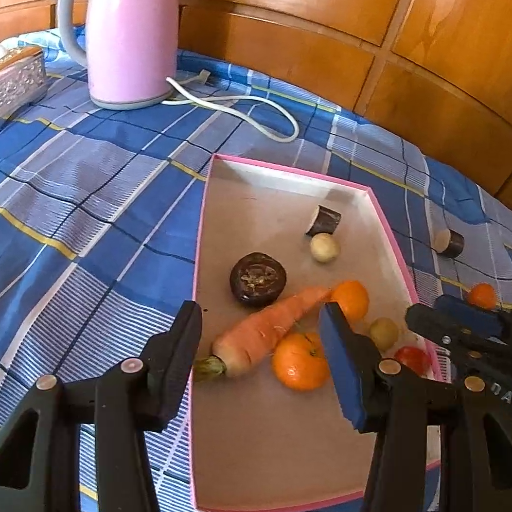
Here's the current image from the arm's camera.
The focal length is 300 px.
the pink kettle at pixel column 130, row 54–the orange at pixel column 300, row 365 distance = 16 inches
camera range to the pink kettle = 13 inches
